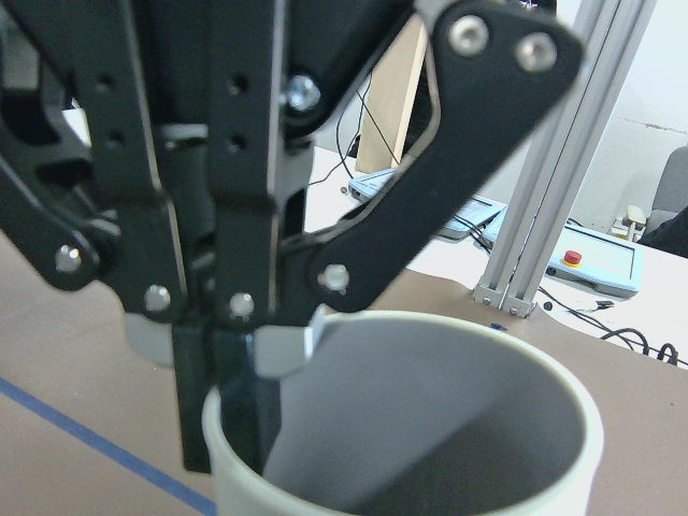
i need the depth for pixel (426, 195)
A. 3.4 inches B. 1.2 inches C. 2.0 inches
A.
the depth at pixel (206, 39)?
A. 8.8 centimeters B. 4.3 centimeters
A.
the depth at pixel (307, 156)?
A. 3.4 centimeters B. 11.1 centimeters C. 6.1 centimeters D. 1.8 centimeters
B.
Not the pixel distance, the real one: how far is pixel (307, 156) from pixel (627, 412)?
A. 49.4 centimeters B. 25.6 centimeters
A.
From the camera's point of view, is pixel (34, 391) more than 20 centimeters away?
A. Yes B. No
A.
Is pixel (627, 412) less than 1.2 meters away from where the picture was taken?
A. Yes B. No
A.
